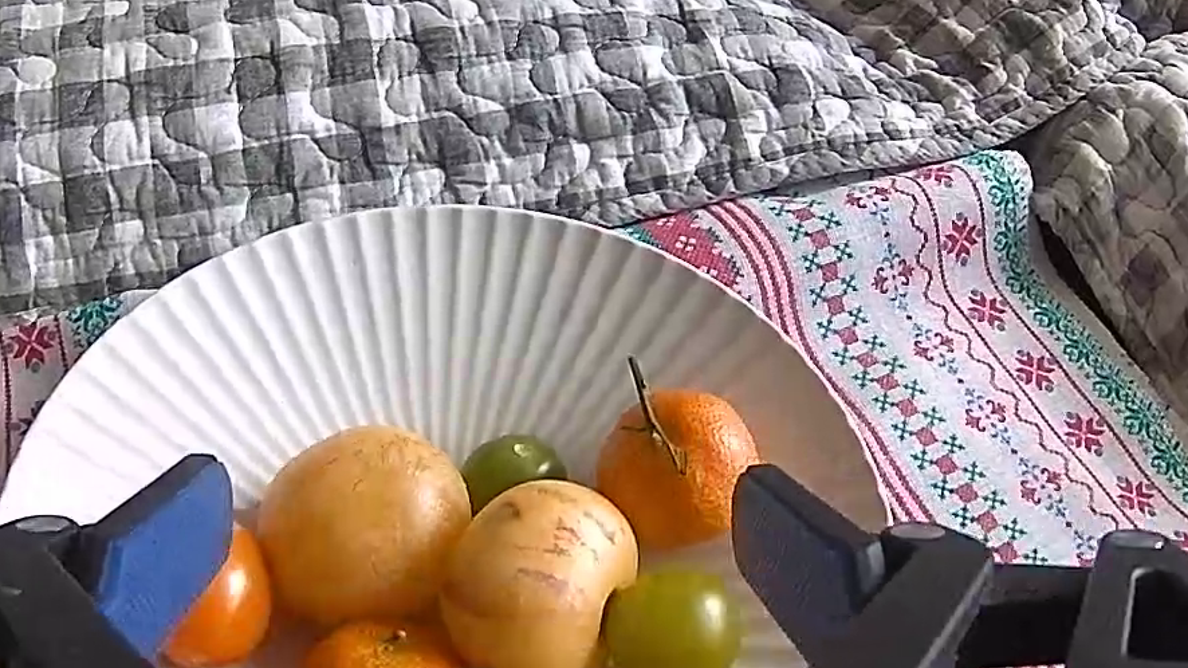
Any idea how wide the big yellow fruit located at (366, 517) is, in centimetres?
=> The estimated width of the big yellow fruit located at (366, 517) is 5.0 cm.
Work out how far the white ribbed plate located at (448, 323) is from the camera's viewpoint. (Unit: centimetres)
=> The camera is separated from the white ribbed plate located at (448, 323) by 28.4 cm.
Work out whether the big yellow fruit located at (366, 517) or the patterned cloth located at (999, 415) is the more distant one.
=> Of the big yellow fruit located at (366, 517) and the patterned cloth located at (999, 415), the one with the larger depth is the patterned cloth.
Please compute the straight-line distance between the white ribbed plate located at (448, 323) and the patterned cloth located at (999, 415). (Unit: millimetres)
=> The Euclidean distance from the white ribbed plate located at (448, 323) to the patterned cloth located at (999, 415) measures 178 mm.
